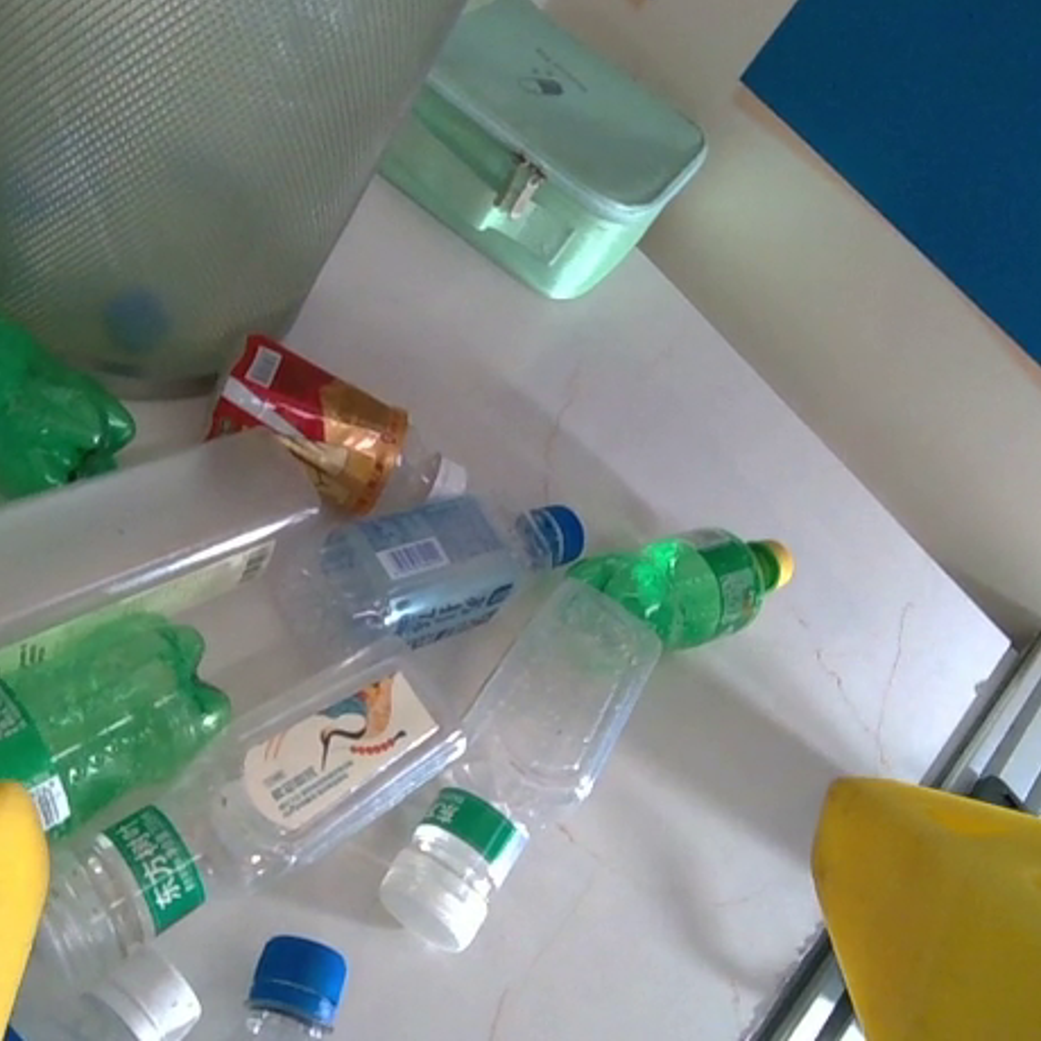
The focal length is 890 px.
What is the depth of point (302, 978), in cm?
29.1
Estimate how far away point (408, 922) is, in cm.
34.8
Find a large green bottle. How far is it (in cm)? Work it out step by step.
Pixel: (695, 587)
Edge pixels: (673, 536), (702, 643)
Apparent size = sqrt((702 - 673)^2 + (643 - 536)^2) = 111 px
True size: about 5.8 cm
Distance = focal length * true size / apparent size = 890 * 5.8 / 111 = 46.5 cm
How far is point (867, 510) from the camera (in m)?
0.671
